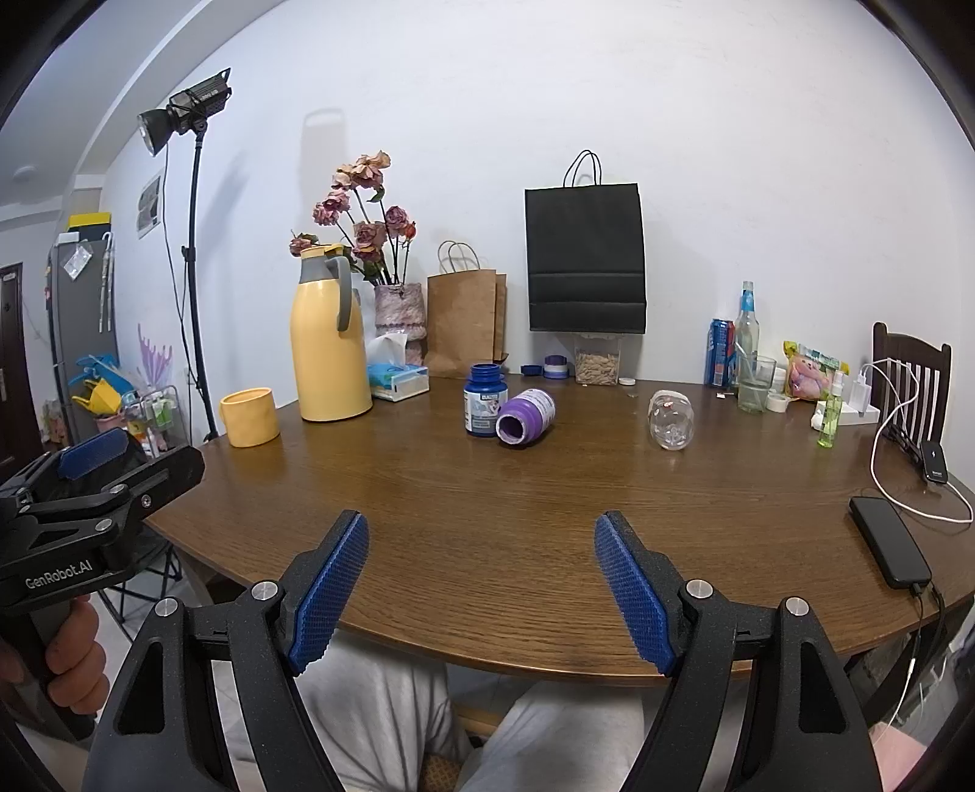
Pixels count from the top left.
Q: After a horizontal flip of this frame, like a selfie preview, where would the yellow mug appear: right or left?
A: right
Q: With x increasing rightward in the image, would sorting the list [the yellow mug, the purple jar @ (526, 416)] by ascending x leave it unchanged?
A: yes
